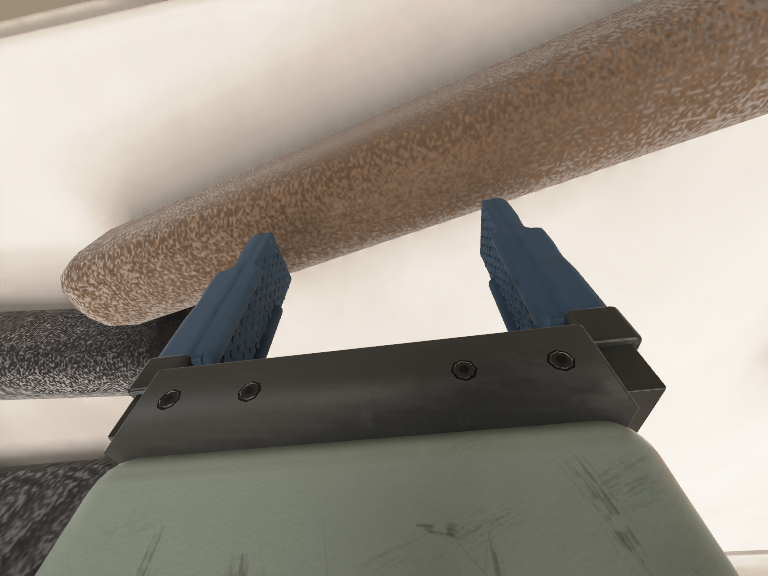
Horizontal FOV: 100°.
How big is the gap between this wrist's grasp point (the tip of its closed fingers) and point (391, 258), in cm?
12.3

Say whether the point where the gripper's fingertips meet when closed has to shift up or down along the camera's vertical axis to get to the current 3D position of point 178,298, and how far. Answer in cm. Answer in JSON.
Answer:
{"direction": "down", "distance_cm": 2.8}

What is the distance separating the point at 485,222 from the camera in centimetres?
13.4

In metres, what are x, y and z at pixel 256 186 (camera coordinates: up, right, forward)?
(0.054, -0.068, 0.170)

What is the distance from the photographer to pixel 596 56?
131mm

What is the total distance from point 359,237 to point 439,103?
75mm

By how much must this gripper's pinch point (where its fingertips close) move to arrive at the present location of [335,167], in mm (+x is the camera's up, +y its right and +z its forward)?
(38, -21, 5)

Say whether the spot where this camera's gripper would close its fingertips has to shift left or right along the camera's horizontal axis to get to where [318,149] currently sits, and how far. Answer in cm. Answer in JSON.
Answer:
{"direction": "left", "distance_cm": 3.2}

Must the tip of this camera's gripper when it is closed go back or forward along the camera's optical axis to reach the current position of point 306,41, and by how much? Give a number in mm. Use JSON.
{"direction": "forward", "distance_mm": 30}

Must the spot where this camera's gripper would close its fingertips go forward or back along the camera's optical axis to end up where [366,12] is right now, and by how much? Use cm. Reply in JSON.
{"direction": "forward", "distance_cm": 2.3}

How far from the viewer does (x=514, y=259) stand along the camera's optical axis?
10.3 centimetres

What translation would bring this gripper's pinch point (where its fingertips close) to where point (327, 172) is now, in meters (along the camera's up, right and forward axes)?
(0.036, -0.025, 0.006)

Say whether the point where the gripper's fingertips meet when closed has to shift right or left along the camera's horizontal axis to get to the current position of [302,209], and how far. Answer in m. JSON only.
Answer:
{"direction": "left", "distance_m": 0.039}

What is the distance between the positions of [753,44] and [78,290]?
34.9 centimetres

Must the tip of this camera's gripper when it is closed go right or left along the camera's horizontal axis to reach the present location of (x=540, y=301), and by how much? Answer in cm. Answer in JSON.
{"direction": "right", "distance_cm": 4.5}

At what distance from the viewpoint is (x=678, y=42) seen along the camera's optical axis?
0.12 m

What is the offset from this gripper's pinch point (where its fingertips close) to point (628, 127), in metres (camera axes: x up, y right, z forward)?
(0.048, 0.108, -0.014)

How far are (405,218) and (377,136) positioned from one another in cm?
4.1

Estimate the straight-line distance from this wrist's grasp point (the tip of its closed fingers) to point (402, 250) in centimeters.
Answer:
12.0

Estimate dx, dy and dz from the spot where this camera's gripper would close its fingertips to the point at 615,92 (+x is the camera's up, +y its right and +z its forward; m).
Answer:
(0.059, 0.098, -0.021)
